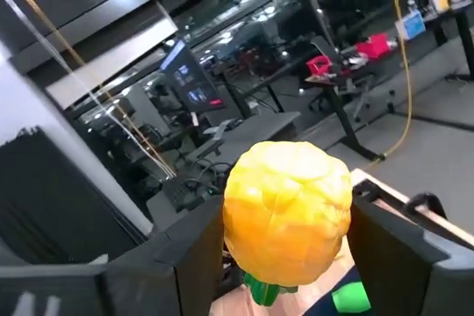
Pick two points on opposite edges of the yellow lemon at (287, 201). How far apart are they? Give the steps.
True size ≈ 4.9 cm
Opposite edges: (283, 286), (290, 141)
Apparent size = √((290 − 283)² + (286 − 141)²) = 145 px
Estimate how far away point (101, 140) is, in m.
3.528
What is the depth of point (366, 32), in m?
3.561
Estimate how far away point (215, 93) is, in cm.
121.3
